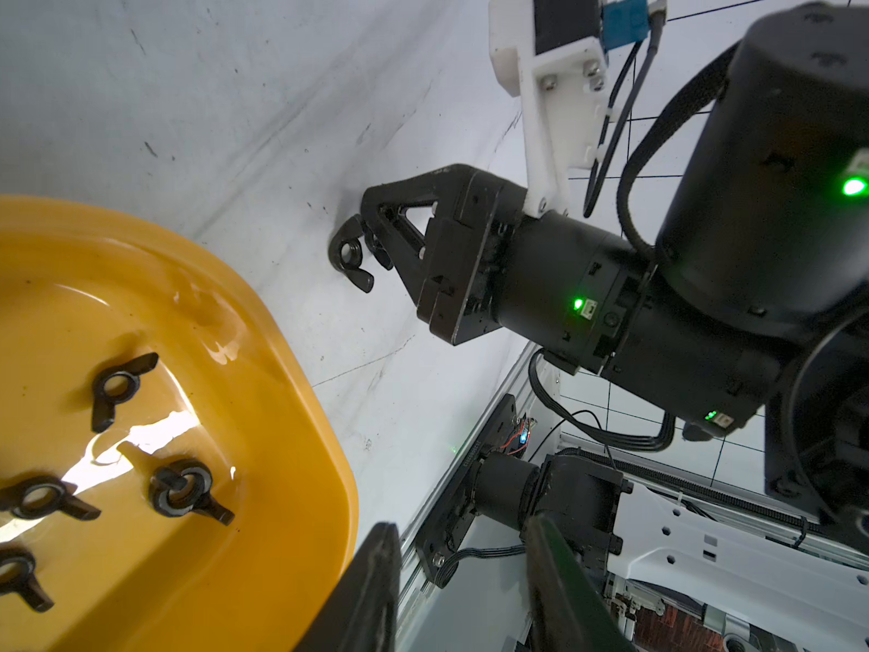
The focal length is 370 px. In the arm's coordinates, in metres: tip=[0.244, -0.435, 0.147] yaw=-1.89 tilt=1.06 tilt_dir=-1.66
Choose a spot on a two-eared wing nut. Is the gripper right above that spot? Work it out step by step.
Two-eared wing nut: at (353, 257)
Spot straight below the gripper: (217, 422)
Offset right in the image ≈ 0.088 m
Offset up in the image ≈ 0.053 m
Image right, in the arm's axes = (cos(yaw), sin(yaw)) = (cos(-1.89), sin(-1.89)) = (-0.314, -0.949)
Image up, in the arm's axes = (-sin(yaw), cos(yaw)) = (0.949, -0.314)
Move = offset right * image right + offset up * image up = 0.088 * (-0.314, -0.949) + 0.053 * (0.949, -0.314) = (0.023, -0.100) m
Goal = tip + move = (0.244, -0.435) + (0.023, -0.100) = (0.267, -0.535) m
Distance to move = sqrt(0.023^2 + (-0.100)^2) = 0.103 m
Lined up (within 0.02 m)? 0.103 >= 0.02, so no
